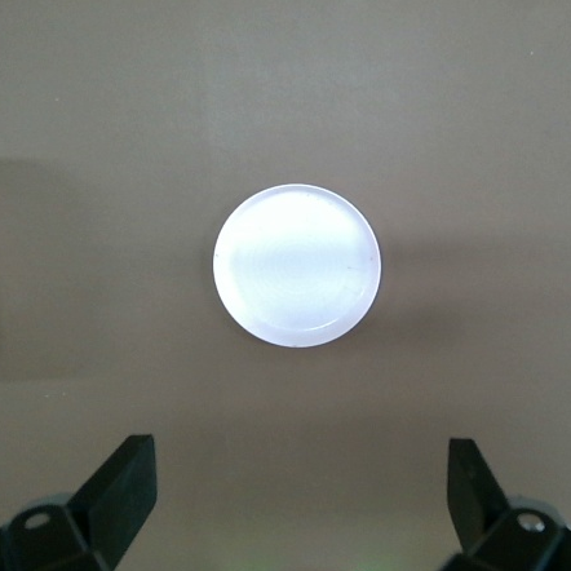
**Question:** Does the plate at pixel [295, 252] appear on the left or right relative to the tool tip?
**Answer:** To line up with the plate at pixel [295, 252], the gripper must shift left.

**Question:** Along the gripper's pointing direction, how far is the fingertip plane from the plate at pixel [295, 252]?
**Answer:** The remaining forward travel before the fingers are even with the plate at pixel [295, 252] is 41.0 centimeters.

